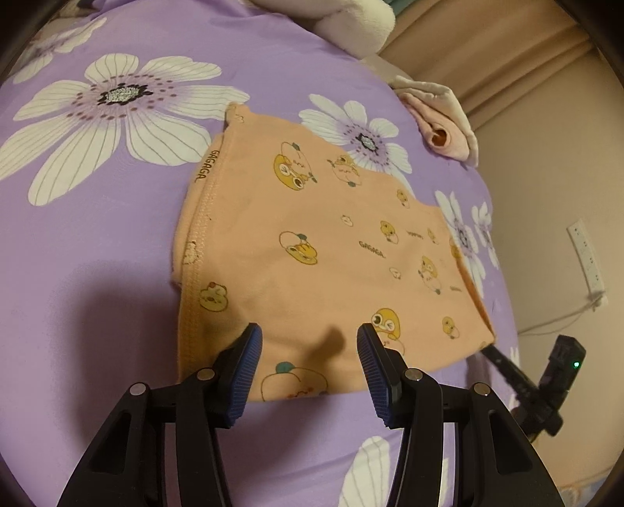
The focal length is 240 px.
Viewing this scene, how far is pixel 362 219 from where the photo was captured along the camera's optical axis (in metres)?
0.213

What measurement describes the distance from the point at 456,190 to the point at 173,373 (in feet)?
2.194

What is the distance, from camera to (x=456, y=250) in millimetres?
325

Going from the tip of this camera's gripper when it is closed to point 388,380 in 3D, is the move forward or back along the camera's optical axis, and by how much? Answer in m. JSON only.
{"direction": "back", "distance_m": 0.057}

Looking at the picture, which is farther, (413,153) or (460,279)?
(413,153)

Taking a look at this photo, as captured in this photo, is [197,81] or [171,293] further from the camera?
[197,81]

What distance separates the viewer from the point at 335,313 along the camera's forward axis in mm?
142

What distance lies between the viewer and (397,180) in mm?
296

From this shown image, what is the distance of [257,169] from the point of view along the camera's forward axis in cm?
14.4

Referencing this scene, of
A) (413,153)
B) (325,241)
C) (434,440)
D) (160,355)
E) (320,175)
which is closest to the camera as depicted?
(434,440)

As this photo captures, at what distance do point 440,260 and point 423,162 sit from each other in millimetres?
281

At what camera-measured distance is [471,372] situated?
256mm

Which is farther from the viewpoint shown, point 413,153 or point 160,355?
point 413,153

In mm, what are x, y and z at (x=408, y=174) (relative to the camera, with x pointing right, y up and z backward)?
(177, 168, -387)

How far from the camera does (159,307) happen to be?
9.9cm

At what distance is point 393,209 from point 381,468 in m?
0.255

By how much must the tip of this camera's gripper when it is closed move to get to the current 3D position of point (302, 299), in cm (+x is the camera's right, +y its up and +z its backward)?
(-0.4, 1.7, 0.0)

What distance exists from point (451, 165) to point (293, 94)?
470mm

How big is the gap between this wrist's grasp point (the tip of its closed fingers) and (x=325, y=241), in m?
0.061

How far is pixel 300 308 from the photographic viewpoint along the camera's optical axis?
128 millimetres

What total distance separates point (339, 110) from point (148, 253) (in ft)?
1.197

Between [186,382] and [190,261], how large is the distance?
0.170ft

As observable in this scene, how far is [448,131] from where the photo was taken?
425 millimetres

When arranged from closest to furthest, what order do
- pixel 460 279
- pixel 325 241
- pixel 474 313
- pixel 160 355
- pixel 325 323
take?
pixel 160 355, pixel 325 323, pixel 325 241, pixel 474 313, pixel 460 279

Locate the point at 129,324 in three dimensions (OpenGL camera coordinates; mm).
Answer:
(-85, -26, -87)

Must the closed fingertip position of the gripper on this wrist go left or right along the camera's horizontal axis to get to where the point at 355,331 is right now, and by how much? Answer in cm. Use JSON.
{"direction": "right", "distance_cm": 2.8}

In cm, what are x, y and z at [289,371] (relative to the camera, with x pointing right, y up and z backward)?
(-1.1, -5.3, -11.6)
